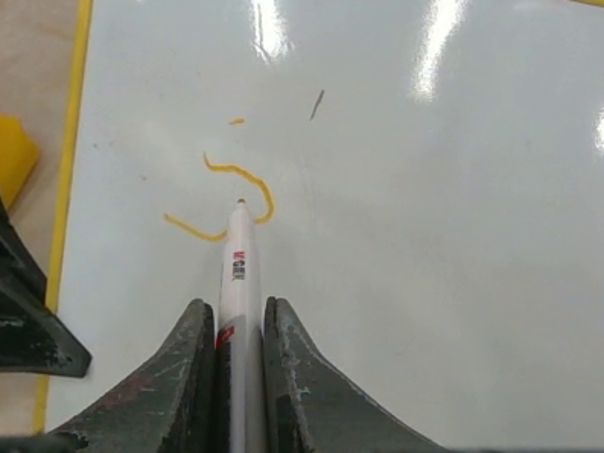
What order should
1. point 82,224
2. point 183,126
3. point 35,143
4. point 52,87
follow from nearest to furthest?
point 183,126
point 82,224
point 35,143
point 52,87

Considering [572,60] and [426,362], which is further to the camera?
[426,362]

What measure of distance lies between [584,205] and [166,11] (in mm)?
163

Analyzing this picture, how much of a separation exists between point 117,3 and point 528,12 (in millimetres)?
148

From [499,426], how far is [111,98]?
7.69 inches

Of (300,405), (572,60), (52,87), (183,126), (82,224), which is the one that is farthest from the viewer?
(52,87)

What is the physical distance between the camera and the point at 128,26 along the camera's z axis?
250 mm

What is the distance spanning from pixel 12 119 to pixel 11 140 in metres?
0.02

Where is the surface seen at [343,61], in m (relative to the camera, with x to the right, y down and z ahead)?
(0.014, -0.058, 0.230)

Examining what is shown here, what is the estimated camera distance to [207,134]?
25.2 centimetres

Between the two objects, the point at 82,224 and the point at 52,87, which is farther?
the point at 52,87

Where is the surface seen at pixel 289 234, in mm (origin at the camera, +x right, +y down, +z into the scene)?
(-5, 3, 253)

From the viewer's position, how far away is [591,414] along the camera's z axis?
0.772 ft

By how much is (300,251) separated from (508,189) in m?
0.08

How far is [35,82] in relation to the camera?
20.84 inches

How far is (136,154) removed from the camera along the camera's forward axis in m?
0.26

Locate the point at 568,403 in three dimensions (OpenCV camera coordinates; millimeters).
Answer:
(93, 62, 237)

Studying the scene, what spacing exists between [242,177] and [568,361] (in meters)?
0.13

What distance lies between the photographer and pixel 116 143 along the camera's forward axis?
0.868ft

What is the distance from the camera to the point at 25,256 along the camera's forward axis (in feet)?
1.01

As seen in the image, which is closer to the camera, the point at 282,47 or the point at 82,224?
the point at 282,47

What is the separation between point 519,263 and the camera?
22.9 cm

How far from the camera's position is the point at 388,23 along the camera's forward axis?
0.730ft
